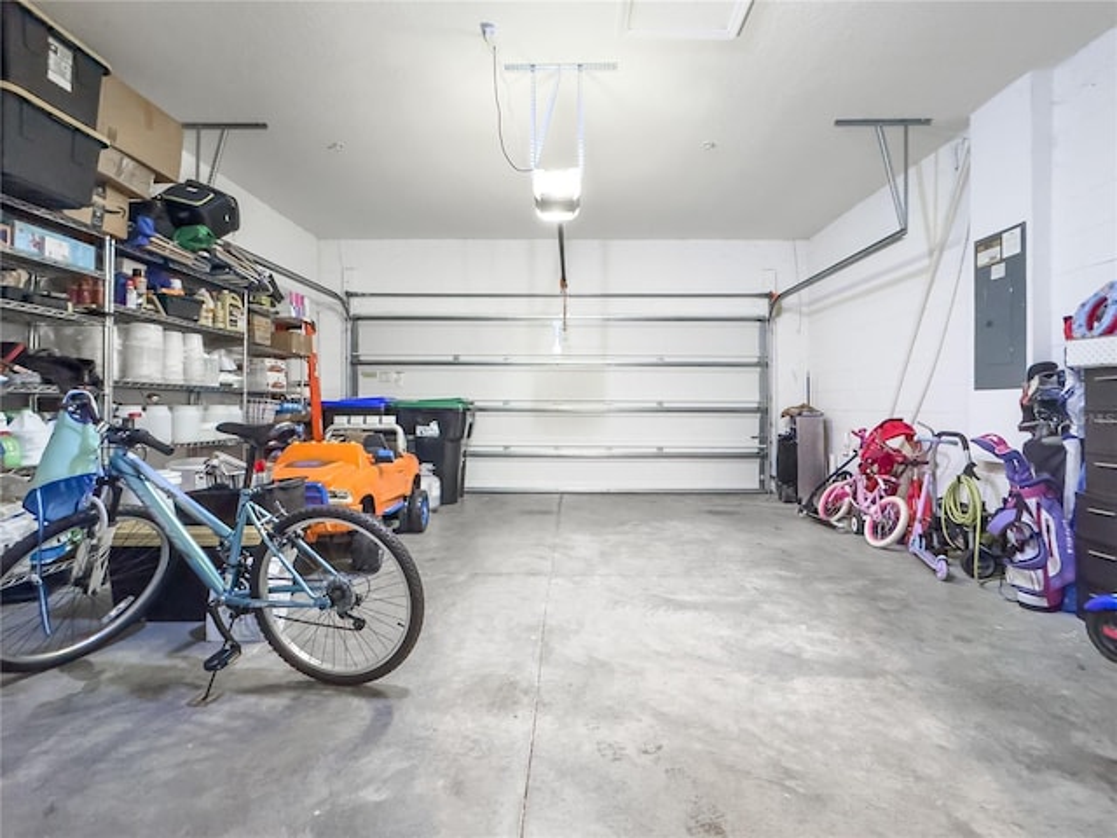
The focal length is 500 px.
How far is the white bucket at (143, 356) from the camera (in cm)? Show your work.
Endpoints: (143, 322), (143, 382)
True size ≈ 35.0 cm
Apparent size = 382 - 322 = 60 px
Depth = focal length × true size / apparent size = 500 × 35.0 / 60 = 291.7 cm
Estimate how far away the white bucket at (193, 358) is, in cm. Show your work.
Endpoints: (194, 333), (194, 384)
True size ≈ 34.5 cm
Apparent size = 384 - 333 = 51 px
Depth = focal length × true size / apparent size = 500 × 34.5 / 51 = 338.2 cm
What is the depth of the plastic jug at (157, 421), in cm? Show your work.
Endpoints: (163, 404), (163, 441)
True size ≈ 22.8 cm
Apparent size = 441 - 404 = 37 px
Depth = focal length × true size / apparent size = 500 × 22.8 / 37 = 308.1 cm
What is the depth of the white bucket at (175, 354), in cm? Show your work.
Endpoints: (174, 331), (173, 383)
True size ≈ 33.4 cm
Apparent size = √((174 - 173)² + (383 - 331)²) = 52 px
Depth = focal length × true size / apparent size = 500 × 33.4 / 52 = 321.2 cm
